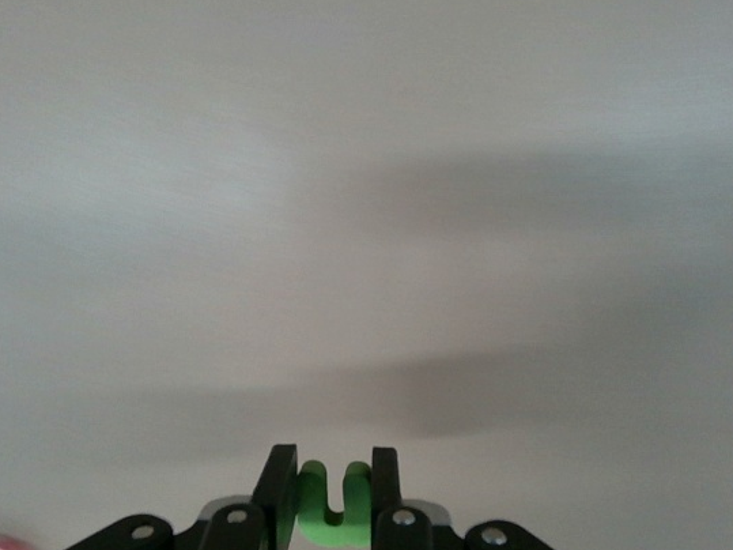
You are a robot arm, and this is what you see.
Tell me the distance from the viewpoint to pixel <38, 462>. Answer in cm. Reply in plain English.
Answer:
Pixel <38, 462> appears at a camera distance of 23.6 centimetres.
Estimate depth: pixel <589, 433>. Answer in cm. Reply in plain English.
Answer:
From the lens, pixel <589, 433> is about 23.0 centimetres away.
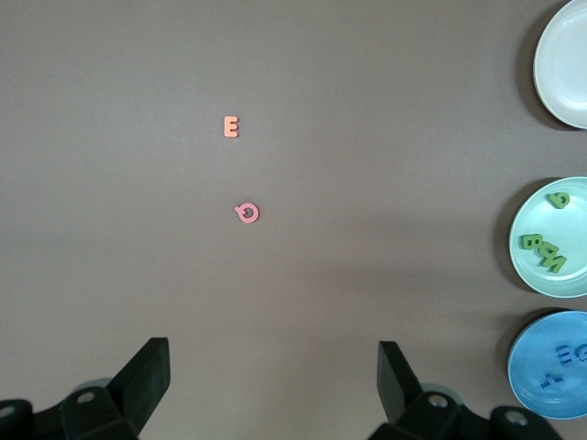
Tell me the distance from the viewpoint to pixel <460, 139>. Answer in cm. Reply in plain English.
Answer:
Pixel <460, 139> appears at a camera distance of 56.6 centimetres.
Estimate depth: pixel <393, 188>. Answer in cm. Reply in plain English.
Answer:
From the lens, pixel <393, 188> is about 57.9 centimetres away.
